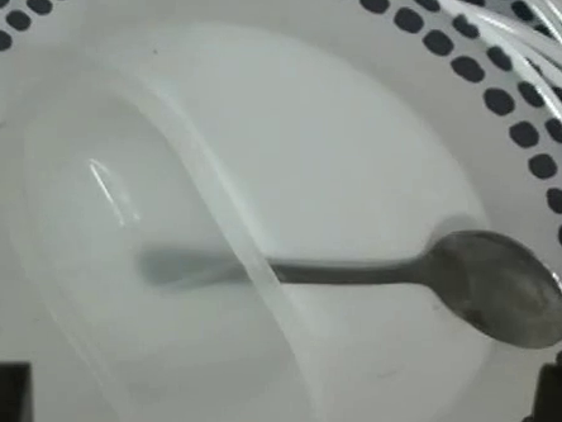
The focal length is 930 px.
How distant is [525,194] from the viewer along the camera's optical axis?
29.6 centimetres

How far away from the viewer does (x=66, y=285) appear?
372 mm

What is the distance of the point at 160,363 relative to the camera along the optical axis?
0.374 m

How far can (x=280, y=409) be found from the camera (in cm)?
36.3

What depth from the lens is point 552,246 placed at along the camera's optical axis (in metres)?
0.302

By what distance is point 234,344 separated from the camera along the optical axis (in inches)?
14.19

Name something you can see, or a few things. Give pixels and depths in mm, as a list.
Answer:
- translucent tub [33,303]: 266 mm

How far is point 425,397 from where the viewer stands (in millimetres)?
355

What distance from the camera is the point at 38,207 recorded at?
352 millimetres

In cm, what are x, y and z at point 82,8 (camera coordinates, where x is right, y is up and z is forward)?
(-6.5, 6.6, 30.3)

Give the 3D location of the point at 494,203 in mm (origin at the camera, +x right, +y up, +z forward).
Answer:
(63, 2, 302)

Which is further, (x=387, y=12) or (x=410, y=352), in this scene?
(x=410, y=352)

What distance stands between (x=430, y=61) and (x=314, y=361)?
130 mm

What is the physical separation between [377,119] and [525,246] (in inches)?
2.36

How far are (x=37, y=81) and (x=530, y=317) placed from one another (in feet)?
0.596

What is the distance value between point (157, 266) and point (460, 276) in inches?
4.35
